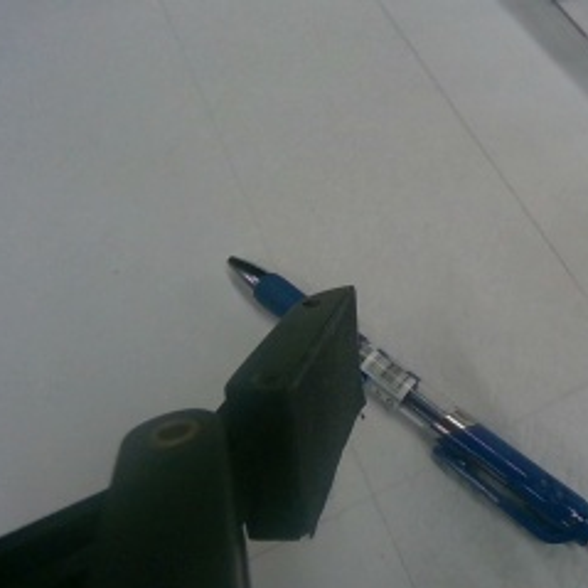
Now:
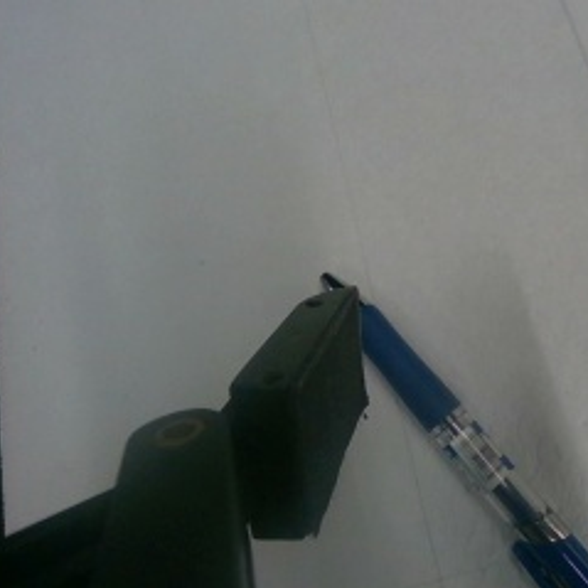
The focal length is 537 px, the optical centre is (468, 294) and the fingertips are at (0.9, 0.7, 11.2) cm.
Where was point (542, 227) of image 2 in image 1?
[417, 199]
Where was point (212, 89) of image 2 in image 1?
[108, 132]
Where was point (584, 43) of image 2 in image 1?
[427, 65]
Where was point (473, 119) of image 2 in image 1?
[346, 130]
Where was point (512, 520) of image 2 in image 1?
[426, 422]
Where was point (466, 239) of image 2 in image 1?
[353, 218]
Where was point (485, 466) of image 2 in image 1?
[393, 379]
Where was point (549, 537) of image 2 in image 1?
[459, 425]
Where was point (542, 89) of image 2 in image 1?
[399, 102]
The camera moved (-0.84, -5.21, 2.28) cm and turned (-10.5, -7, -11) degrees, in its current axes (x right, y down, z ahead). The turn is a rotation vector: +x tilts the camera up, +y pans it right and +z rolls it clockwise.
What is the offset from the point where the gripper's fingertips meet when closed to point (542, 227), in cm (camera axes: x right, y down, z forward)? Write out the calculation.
Same point in image 1: (417, 199)
Lens distortion: small
Without the rotation = (417, 199) rotated by (10.5, 7, 11) degrees = (511, 92)
Parallax in y = 92 − 227 = -135 px
Pixels from centre = 92 − 294 = -202 px
Depth = (focal length × move down − pixels from centre × move ahead) ÷ parallax = (537 × (-5.21) − (-202) × 2.28) ÷ (-135) = (-2797.77 − (-460.56)) ÷ (-135) = -2337.21 ÷ (-135) = 17.3 cm
Right of the camera = (x − centre x) × depth ÷ focal length = (542 − 468) × 17.3 ÷ 537 = 2.4 cm
Down from the camera = (y − centre y) × depth ÷ focal length = (227 − 294) × 17.3 ÷ 537 = -2.2 cm
Offset = (right, down, depth) − fingertips = (2.4, -2.2, 17.3) − (0.9, 0.7, 11.2) = (1.5, -2.9, 6.1) cm
Between the fingers? no
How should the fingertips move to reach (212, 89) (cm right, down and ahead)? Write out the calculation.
Same point in image 1: (108, 132)
Lens distortion: small
Without the rotation = (108, 132) rotated by (10.5, 7, 11) degrees = (217, -29)
Parallax in y = -29 − 89 = -118 px
Pixels from centre = -29 − 294 = -323 px
Depth = (focal length × move down − pixels from centre × move ahead) ÷ parallax = (537 × (-5.21) − (-323) × 2.28) ÷ (-118) = (-2797.77 − (-736.44)) ÷ (-118) = -2061.33 ÷ (-118) = 17.5 cm
Right of the camera = (x − centre x) × depth ÷ focal length = (212 − 468) × 17.5 ÷ 537 = -8.3 cm
Down from the camera = (y − centre y) × depth ÷ focal length = (89 − 294) × 17.5 ÷ 537 = -6.7 cm
Offset = (right, down, depth) − fingertips = (-8.3, -6.7, 17.5) − (0.9, 0.7, 11.2) = (-9.2, -7.4, 6.3) cm
Between the fingers? no
